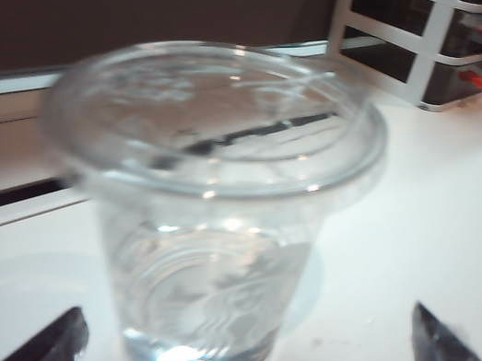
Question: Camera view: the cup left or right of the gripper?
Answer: left

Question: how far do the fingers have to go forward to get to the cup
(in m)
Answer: 0.131 metres

